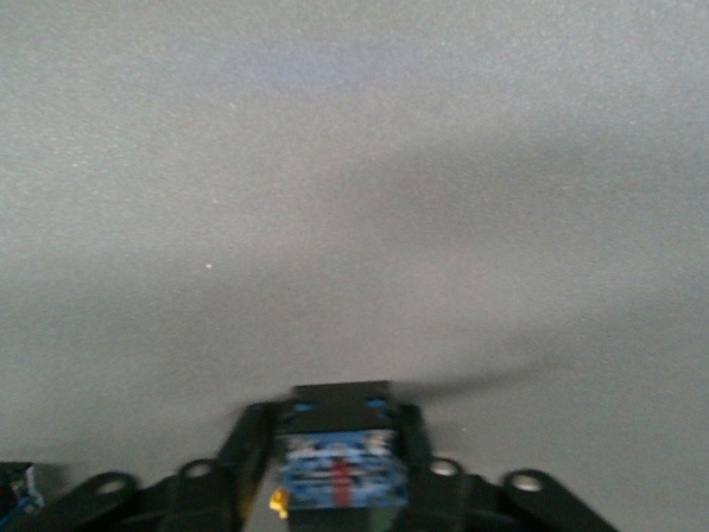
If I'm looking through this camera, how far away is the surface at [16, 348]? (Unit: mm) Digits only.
149
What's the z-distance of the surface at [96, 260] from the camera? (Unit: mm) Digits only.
142
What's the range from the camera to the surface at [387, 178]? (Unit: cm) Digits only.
13.7
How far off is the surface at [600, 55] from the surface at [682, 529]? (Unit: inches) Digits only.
6.5
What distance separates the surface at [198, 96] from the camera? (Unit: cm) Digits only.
13.2
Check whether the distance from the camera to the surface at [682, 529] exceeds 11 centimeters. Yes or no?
Yes
